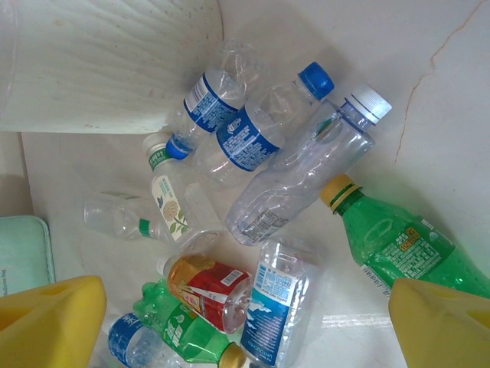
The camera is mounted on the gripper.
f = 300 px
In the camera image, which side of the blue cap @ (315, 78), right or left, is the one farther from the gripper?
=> right
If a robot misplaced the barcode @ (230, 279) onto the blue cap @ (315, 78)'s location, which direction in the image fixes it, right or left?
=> left
